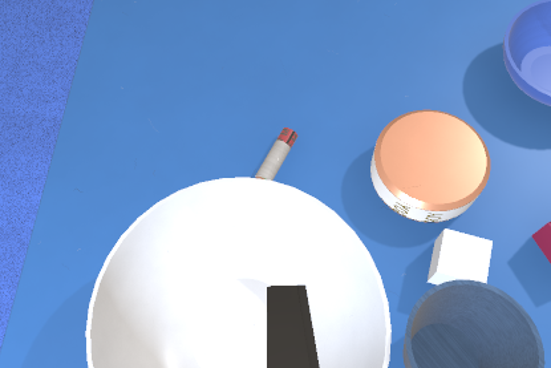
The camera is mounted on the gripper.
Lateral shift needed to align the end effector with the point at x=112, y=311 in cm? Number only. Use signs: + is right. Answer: -13.7
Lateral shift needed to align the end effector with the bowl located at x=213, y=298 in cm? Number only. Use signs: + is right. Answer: -6.9
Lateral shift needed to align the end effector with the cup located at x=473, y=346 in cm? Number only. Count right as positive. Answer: +11.5
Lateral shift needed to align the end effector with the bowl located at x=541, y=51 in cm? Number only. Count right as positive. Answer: +21.3
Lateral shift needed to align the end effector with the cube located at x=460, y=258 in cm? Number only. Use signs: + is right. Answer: +10.5
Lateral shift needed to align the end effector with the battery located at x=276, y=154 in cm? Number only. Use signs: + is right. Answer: -1.9
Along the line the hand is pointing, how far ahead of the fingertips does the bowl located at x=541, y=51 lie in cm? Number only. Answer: 37.8
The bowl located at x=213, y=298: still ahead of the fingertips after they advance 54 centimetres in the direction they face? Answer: no
